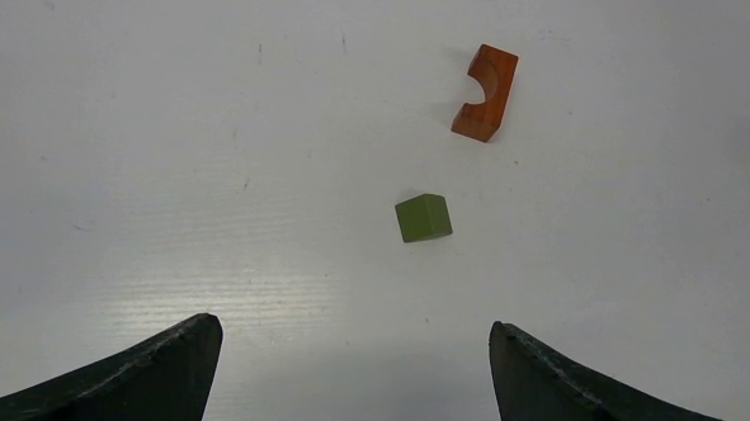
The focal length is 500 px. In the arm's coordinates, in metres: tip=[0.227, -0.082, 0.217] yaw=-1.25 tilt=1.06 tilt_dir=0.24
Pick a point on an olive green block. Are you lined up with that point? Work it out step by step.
Olive green block: pixel (421, 218)
Where the gripper would land if it went straight down: (322, 347)
Offset right in the picture ~ 0.067 m
Offset up in the picture ~ 0.091 m
Picture right, in the arm's axes = (cos(yaw), sin(yaw)) = (cos(-1.25), sin(-1.25)) = (0.315, -0.949)
Picture up, in the arm's axes = (-sin(yaw), cos(yaw)) = (0.949, 0.315)
Move = offset right * picture right + offset up * picture up = 0.067 * (0.315, -0.949) + 0.091 * (0.949, 0.315) = (0.107, -0.035) m
New position = tip + move = (0.227, -0.082) + (0.107, -0.035) = (0.334, -0.117) m
Distance to move = sqrt(0.107**2 + (-0.035)**2) = 0.113 m
Lined up (within 0.02 m)? 0.113 >= 0.02, so no
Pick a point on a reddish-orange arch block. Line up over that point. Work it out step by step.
Reddish-orange arch block: pixel (487, 93)
Where the gripper would land if it went straight down: (322, 347)
Offset right in the picture ~ 0.121 m
Offset up in the picture ~ 0.195 m
Picture right, in the arm's axes = (cos(yaw), sin(yaw)) = (cos(-1.25), sin(-1.25)) = (0.315, -0.949)
Picture up, in the arm's axes = (-sin(yaw), cos(yaw)) = (0.949, 0.315)
Move = offset right * picture right + offset up * picture up = 0.121 * (0.315, -0.949) + 0.195 * (0.949, 0.315) = (0.223, -0.053) m
New position = tip + move = (0.227, -0.082) + (0.223, -0.053) = (0.450, -0.135) m
Distance to move = sqrt(0.223**2 + (-0.053)**2) = 0.229 m
Already lined up (within 0.02 m)? 0.229 >= 0.02, so no
